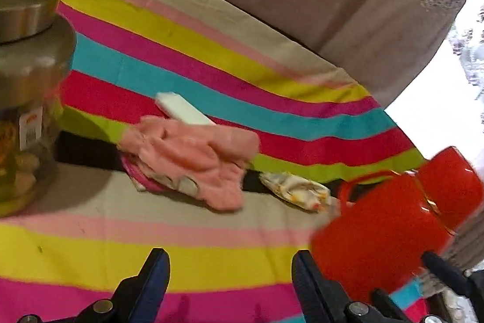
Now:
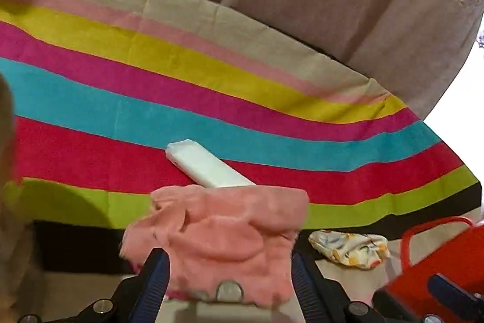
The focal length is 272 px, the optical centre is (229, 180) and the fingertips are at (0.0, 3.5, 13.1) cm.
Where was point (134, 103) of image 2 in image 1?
[134, 61]
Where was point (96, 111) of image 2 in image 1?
[104, 63]
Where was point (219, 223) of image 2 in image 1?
[186, 140]
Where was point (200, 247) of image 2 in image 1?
[170, 149]
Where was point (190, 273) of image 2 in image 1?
[161, 164]
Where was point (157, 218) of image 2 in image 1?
[143, 128]
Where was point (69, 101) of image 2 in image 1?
[84, 53]
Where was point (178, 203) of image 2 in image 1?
[159, 123]
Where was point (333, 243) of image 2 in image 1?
[276, 178]
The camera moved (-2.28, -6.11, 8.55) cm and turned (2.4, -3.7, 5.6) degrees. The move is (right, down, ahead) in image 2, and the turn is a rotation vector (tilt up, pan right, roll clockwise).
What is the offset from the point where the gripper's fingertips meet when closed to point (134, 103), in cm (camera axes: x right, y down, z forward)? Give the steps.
Match in image 1: (134, 61)
Lens distortion: too large to triangulate
Estimated depth ≈ 30.9 cm
Right of the camera ≈ -11.6 cm
Down from the camera ≈ -9.5 cm
Offset = (right, down, depth) - fingertips = (-11.6, -9.5, 30.9) - (0.0, 3.5, 13.1) = (-11.6, -13.0, 17.8) cm
Would the fingertips close on that exact spot? no
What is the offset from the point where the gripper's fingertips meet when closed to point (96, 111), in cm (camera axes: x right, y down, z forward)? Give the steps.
Match in image 1: (104, 63)
Lens distortion: too large to triangulate
Estimated depth ≈ 27.5 cm
Right of the camera ≈ -15.2 cm
Down from the camera ≈ -7.8 cm
Offset = (right, down, depth) - fingertips = (-15.2, -7.8, 27.5) - (0.0, 3.5, 13.1) = (-15.2, -11.3, 14.4) cm
Would the fingertips close on that exact spot? no
